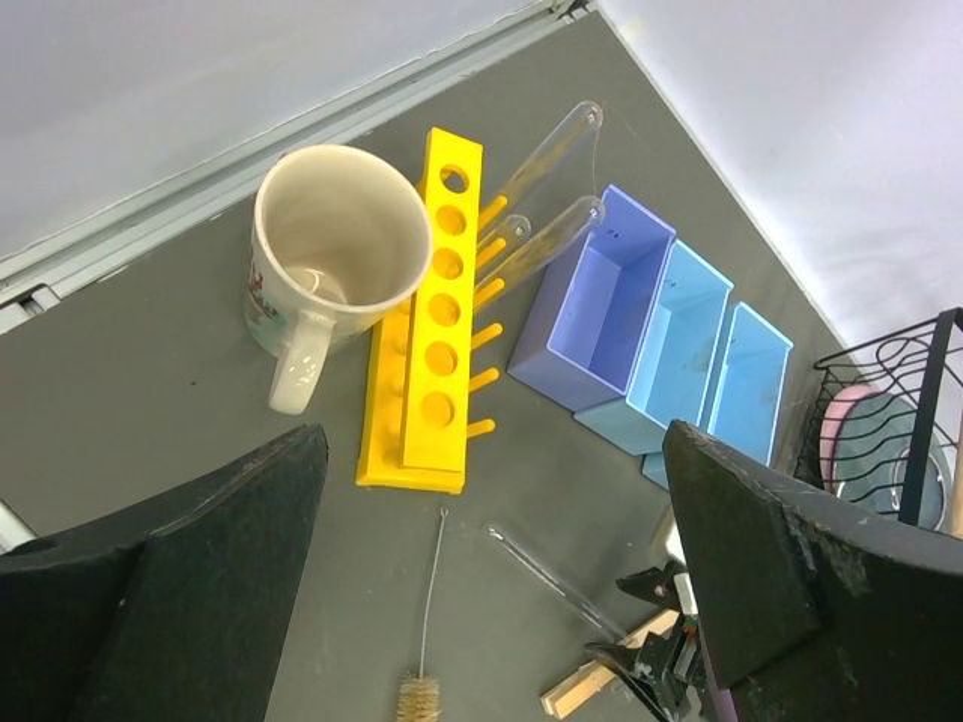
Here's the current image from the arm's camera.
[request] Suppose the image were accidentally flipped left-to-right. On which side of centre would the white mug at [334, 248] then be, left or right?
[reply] right
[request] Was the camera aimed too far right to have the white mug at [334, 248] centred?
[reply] yes
